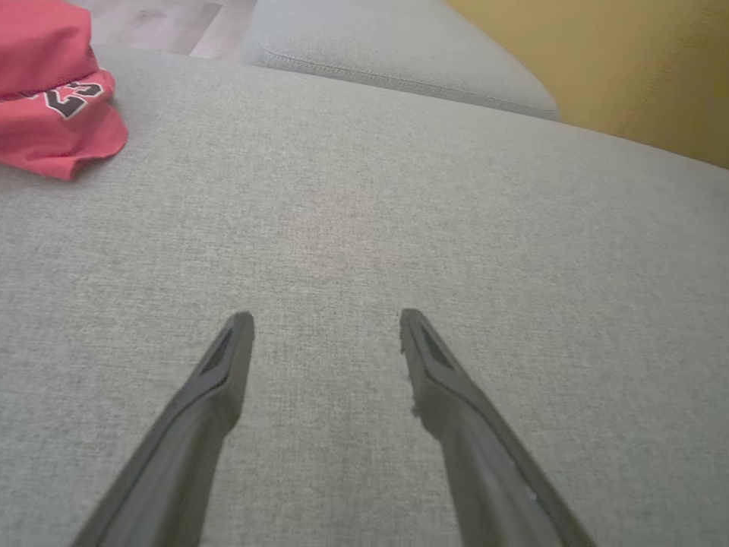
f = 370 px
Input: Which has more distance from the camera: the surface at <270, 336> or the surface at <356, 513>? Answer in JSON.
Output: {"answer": "surface at <270, 336>"}
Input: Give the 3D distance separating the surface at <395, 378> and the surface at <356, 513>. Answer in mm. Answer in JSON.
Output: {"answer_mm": 53}
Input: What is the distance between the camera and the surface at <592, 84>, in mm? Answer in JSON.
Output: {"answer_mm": 683}
